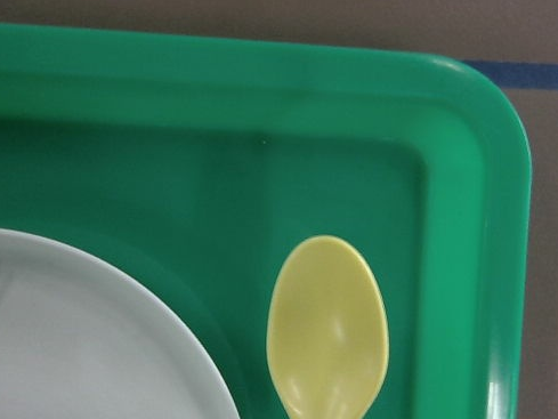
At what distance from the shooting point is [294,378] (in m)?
0.15

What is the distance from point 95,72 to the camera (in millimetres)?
162

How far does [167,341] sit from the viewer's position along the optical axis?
0.18m

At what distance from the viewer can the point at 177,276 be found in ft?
0.64

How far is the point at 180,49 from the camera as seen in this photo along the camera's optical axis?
164mm

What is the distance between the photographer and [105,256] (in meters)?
0.19

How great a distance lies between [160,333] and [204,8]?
11.8 cm

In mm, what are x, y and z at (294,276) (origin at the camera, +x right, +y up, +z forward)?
(5, -20, 158)

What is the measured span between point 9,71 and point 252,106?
0.07m

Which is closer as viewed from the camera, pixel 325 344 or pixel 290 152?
pixel 325 344

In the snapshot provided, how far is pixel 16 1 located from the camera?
19.3 cm

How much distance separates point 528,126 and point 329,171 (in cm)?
7.9

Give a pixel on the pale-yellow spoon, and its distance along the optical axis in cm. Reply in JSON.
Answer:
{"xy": [328, 332], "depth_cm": 15.2}

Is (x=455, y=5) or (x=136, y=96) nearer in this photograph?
(x=136, y=96)

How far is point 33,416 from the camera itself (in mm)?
188

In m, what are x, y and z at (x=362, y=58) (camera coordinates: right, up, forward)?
(0.026, 0.047, 0.167)

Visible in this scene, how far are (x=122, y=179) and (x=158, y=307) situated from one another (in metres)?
0.05

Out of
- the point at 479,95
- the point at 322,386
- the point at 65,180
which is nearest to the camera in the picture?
the point at 322,386

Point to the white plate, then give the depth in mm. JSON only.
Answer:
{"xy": [78, 378], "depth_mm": 188}

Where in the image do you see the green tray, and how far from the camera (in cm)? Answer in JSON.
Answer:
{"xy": [465, 230], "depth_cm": 18.2}
